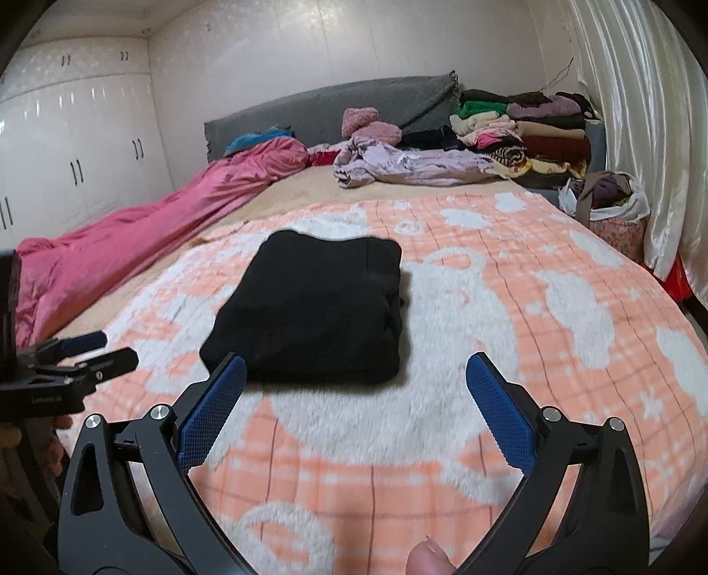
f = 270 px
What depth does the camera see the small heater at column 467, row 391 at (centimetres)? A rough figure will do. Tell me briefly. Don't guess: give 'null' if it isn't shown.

null

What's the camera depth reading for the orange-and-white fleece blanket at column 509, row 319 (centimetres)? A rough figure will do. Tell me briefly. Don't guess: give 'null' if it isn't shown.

25 centimetres or so.

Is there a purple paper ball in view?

No

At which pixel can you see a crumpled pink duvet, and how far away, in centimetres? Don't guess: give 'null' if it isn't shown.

column 145, row 221, 71 centimetres

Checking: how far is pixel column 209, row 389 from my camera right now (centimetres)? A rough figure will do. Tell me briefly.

It's roughly 8 centimetres from the lens.

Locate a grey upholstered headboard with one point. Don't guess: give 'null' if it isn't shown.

column 327, row 106

